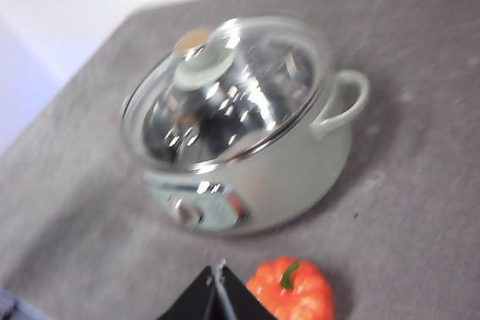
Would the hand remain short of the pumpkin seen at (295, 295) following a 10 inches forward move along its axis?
no
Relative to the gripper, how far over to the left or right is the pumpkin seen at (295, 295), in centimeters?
About 7.0 centimeters right, I think.
